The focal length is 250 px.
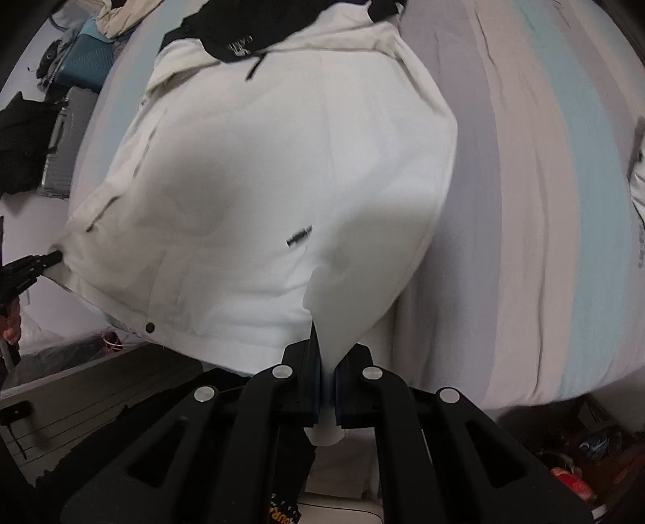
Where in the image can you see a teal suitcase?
[87, 61]

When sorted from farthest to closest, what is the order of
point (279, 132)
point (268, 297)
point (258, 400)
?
point (279, 132) > point (268, 297) > point (258, 400)

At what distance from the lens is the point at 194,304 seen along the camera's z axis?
0.143 meters

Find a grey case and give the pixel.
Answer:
(61,149)

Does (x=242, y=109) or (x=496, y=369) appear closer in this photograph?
(x=496, y=369)

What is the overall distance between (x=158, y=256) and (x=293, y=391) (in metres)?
0.163

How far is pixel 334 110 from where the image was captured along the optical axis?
6.91 inches

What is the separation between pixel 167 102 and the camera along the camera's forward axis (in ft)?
0.697

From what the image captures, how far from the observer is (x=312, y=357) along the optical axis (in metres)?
0.085

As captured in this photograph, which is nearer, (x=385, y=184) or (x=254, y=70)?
(x=385, y=184)

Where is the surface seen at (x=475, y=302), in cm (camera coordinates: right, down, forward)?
(10.7, 3.1, 15.7)

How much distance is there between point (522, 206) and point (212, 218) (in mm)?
252

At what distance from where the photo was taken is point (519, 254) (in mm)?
158

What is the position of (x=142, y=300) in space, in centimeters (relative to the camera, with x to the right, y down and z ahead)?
(-14.2, 3.1, 14.8)

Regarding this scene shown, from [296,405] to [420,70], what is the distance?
9.73 inches

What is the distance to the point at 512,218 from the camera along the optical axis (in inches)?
6.33

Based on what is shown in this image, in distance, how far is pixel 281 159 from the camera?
16.5 centimetres

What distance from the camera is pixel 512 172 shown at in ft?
0.538
